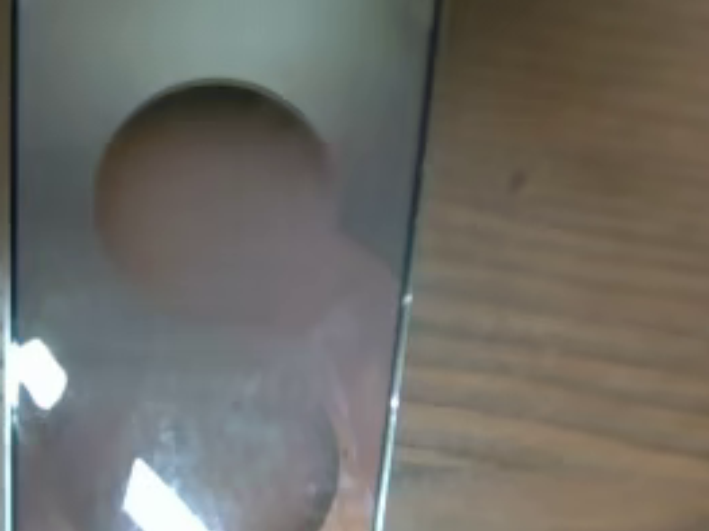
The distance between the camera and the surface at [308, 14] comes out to 156 mm.
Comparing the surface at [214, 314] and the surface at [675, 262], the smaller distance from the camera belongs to the surface at [214, 314].
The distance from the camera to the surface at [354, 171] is 169 mm.
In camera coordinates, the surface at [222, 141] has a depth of 161 mm.
